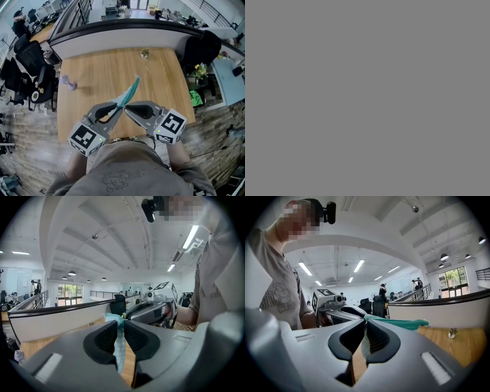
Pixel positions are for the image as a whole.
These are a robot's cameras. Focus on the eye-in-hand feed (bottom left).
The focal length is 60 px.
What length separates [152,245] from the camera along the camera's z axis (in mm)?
2091

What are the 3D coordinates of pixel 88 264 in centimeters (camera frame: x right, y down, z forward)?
(-293.9, -261.3, 447.5)

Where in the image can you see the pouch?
(119, 347)

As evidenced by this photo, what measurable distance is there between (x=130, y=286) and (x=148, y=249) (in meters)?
3.880

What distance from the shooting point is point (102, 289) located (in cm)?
640.1

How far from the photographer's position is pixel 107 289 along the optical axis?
6.211 meters

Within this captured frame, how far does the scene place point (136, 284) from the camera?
5.684 meters

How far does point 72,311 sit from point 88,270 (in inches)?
254.71

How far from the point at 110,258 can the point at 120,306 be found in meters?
4.071

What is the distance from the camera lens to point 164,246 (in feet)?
6.458

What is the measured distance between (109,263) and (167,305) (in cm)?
565.8

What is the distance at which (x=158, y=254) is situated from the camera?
272.0 centimetres

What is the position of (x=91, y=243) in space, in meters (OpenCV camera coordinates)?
(-1.578, -2.703, 2.387)

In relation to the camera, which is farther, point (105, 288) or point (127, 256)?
point (105, 288)

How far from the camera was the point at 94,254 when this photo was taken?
3.370m

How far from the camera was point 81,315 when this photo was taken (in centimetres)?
61.1

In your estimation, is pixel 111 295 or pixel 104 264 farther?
pixel 111 295

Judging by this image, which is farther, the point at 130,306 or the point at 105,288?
the point at 105,288
